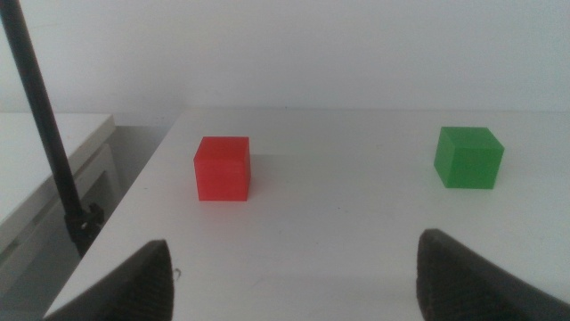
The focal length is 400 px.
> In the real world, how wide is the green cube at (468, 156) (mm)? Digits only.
70
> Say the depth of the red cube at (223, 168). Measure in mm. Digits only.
402
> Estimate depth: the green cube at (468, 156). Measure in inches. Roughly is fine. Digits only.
17
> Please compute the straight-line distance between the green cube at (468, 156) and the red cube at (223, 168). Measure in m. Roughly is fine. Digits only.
0.25
